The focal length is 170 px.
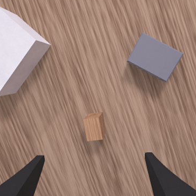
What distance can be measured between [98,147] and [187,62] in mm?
161

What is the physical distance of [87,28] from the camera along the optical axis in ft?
0.734

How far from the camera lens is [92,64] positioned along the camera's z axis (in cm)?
22.9

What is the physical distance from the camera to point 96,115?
0.719 ft

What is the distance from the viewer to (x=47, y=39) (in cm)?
23.6

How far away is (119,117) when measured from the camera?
0.764 feet

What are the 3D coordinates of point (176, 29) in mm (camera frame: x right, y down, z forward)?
(94, -82, 203)

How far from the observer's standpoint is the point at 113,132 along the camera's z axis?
0.238 m

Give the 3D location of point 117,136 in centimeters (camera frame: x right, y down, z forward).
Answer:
(2.7, 5.3, 23.7)

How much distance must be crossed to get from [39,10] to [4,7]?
51 mm

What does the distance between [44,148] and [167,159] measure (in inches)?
6.83

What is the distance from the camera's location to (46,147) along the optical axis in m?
0.261

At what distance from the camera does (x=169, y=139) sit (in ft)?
0.737

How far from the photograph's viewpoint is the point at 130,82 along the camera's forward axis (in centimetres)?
22.3

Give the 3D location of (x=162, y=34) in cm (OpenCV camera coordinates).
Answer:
(7.8, -7.7, 20.7)

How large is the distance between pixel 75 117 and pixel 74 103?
19 millimetres
